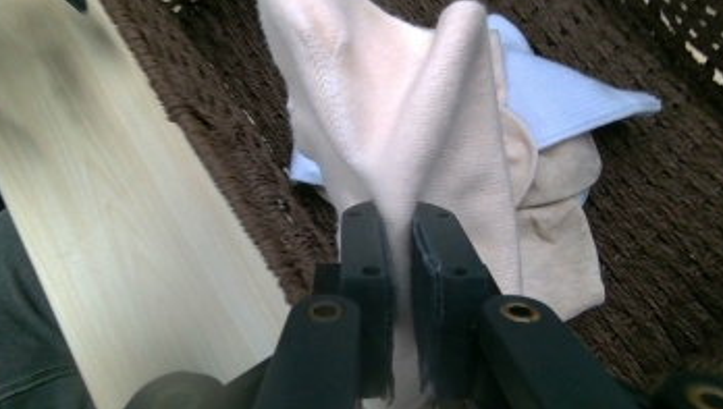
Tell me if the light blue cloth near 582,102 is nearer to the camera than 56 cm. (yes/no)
yes
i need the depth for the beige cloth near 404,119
about 12.4 cm
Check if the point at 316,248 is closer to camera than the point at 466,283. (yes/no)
no
